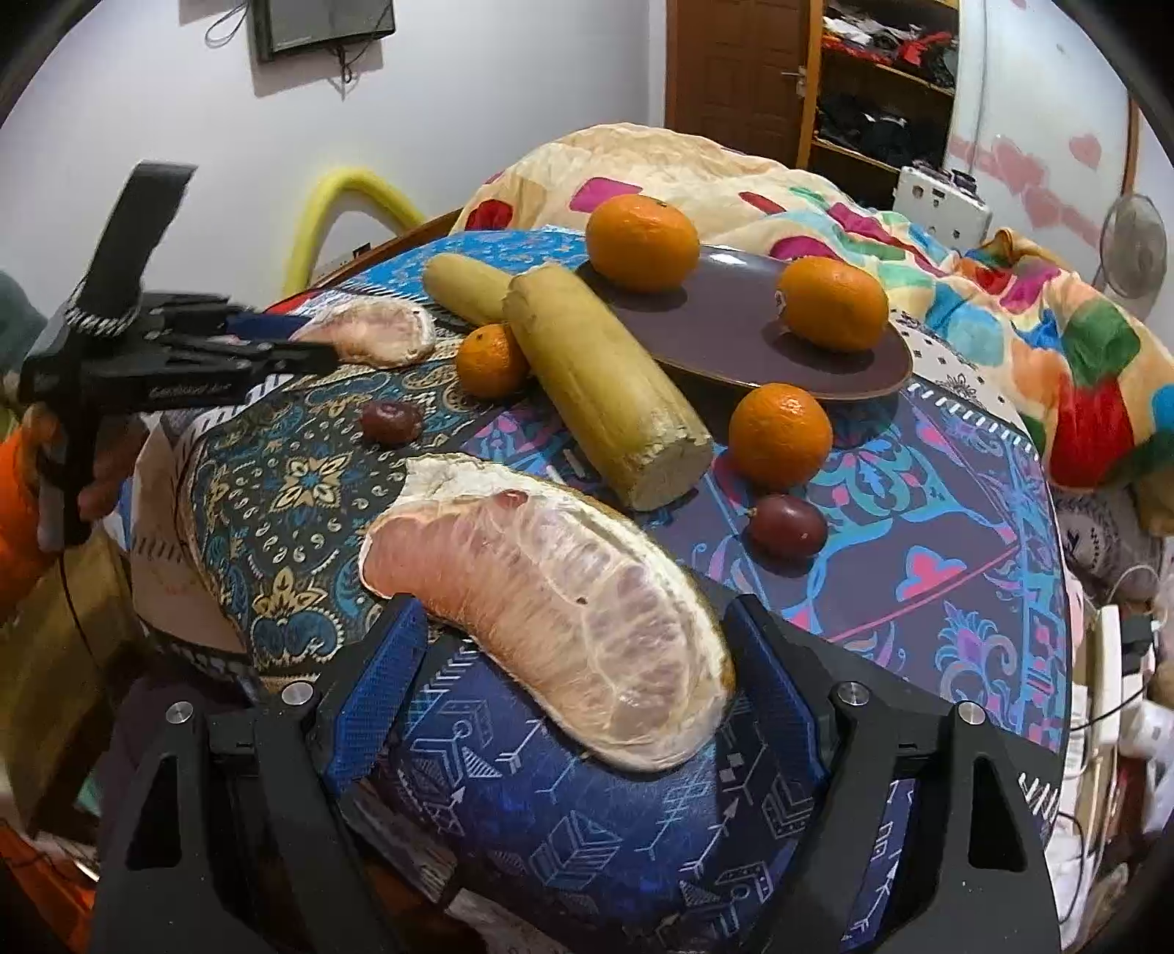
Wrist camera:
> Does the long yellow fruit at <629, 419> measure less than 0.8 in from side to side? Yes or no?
No
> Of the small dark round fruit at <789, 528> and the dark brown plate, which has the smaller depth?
The small dark round fruit
